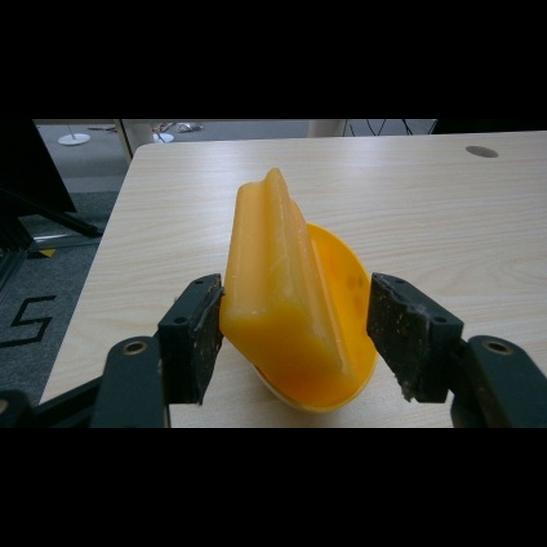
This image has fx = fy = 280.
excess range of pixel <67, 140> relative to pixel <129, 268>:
2093mm
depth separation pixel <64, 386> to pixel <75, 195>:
1595mm
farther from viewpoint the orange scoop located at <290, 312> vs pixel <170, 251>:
Pixel <170, 251>
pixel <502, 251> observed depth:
289mm
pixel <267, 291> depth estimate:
84mm
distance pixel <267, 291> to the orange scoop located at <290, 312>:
11mm
